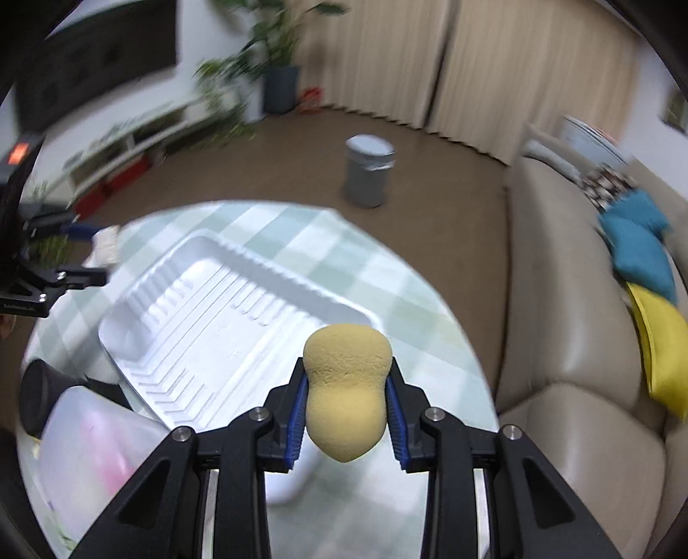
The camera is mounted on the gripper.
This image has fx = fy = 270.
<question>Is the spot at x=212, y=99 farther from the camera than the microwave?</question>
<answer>not in view</answer>
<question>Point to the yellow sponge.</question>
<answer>x=346, y=387</answer>
